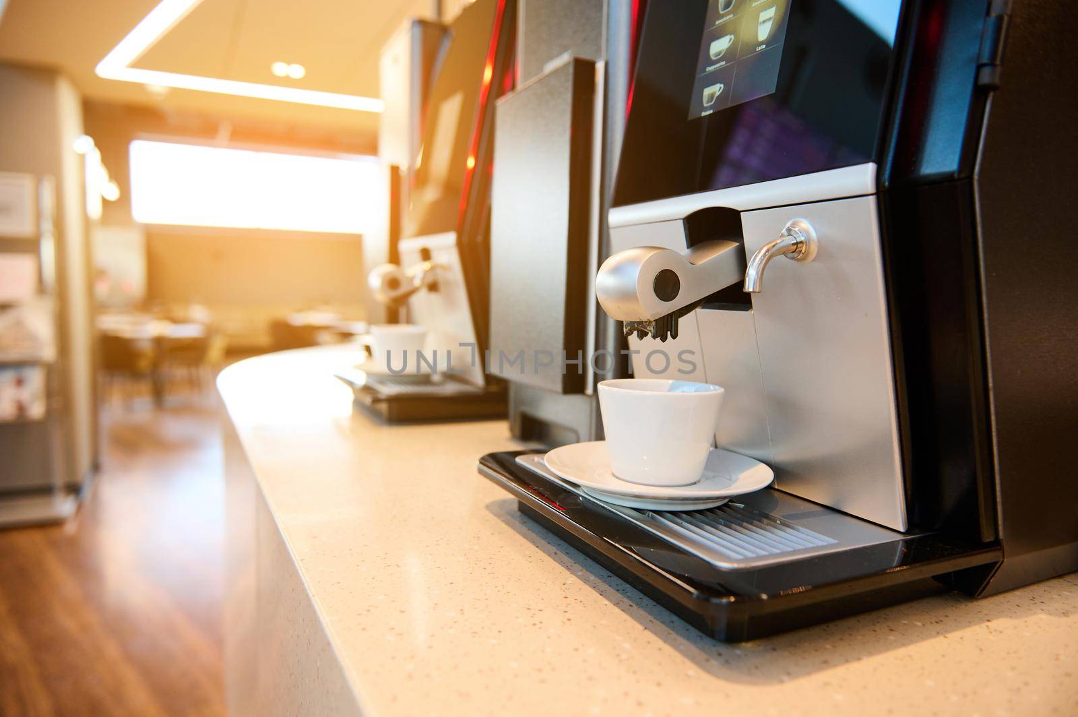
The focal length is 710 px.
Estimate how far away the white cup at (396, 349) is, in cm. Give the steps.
Endpoints: (367, 345), (425, 345)
Real span ~ 9.8 cm
Span in pixels = 425 - 367 = 58 px
Distance = focal length * real span / span in pixels = 710 * 9.8 / 58 = 120.0 cm
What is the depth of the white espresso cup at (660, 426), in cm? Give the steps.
Endpoints: (597, 395), (724, 395)
Real span ~ 9.0 cm
Span in pixels = 724 - 597 = 127 px
Distance = focal length * real span / span in pixels = 710 * 9.0 / 127 = 50.3 cm
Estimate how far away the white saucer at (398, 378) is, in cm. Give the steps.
Endpoints: (354, 365), (437, 383)
Real span ~ 14.5 cm
Span in pixels = sqrt((437 - 354)**2 + (383 - 365)**2) = 85 px
Distance = focal length * real span / span in pixels = 710 * 14.5 / 85 = 121.1 cm
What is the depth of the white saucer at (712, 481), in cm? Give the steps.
Endpoints: (544, 462), (773, 480)
Real span ~ 17.3 cm
Span in pixels = sqrt((773 - 544)**2 + (480 - 462)**2) = 230 px
Distance = focal length * real span / span in pixels = 710 * 17.3 / 230 = 53.4 cm
